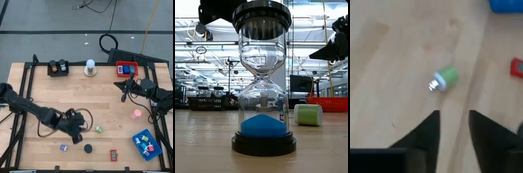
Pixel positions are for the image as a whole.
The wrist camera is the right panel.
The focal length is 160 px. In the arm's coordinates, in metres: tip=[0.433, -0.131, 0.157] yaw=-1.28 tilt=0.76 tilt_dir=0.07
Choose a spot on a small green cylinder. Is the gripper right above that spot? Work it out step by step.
Small green cylinder: at (445, 79)
Spot straight below the gripper: (426, 135)
Gap right in the picture ≈ 0.025 m
Gap up in the picture ≈ 0.086 m
Picture right, in the arm's axes = (cos(yaw), sin(yaw)) = (cos(-1.28), sin(-1.28)) = (0.287, -0.958)
Picture up, in the arm's axes = (-sin(yaw), cos(yaw)) = (0.958, 0.287)
Move = gap right × picture right + gap up × picture up = 0.025 × (0.287, -0.958) + 0.086 × (0.958, 0.287) = (0.090, 0.001) m
Target = tip + move = (0.433, -0.131) + (0.090, 0.001) = (0.523, -0.130) m
Length of the move = √(0.090² + 0.001²) = 0.090 m
Lined up (within 0.02 m)? 0.090 ≥ 0.02, so no
